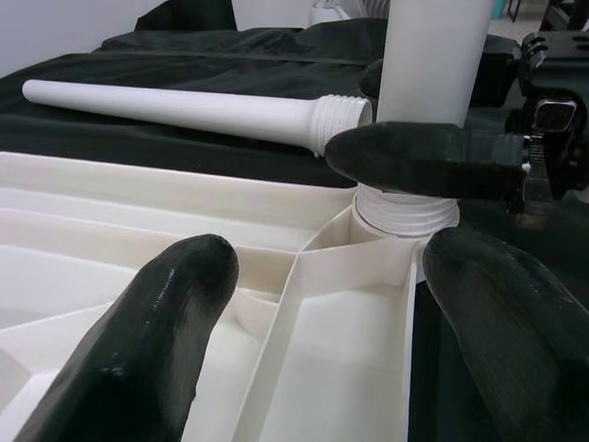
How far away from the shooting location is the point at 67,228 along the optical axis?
0.21 meters

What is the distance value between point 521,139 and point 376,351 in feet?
0.34

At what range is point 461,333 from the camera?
0.08m

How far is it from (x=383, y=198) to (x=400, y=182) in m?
0.02

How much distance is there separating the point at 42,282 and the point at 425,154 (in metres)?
0.21

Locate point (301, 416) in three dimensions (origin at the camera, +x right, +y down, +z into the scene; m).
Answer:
(0.003, 0.076, 0.145)

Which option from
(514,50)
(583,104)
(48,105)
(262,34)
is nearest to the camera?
(583,104)

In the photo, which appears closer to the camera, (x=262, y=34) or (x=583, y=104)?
(x=583, y=104)

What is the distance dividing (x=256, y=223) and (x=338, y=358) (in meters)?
0.10

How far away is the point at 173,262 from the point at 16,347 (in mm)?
130

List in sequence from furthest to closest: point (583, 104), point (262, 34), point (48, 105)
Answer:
1. point (262, 34)
2. point (48, 105)
3. point (583, 104)

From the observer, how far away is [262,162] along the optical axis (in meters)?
0.30

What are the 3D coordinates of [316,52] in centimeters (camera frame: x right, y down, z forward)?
(3.4, -24.3, 54.0)

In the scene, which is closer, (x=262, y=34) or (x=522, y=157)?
(x=522, y=157)

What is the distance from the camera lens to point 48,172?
254 mm

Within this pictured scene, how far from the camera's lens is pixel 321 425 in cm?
14.2

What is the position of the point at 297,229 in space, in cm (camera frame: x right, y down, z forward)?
(0.3, 0.5, 22.5)

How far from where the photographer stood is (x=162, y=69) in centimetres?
49.6

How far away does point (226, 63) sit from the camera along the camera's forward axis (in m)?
0.50

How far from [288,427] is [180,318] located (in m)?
0.10

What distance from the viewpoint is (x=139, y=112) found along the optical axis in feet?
1.17

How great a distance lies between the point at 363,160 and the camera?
0.17 meters

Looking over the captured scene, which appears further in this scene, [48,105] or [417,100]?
[48,105]
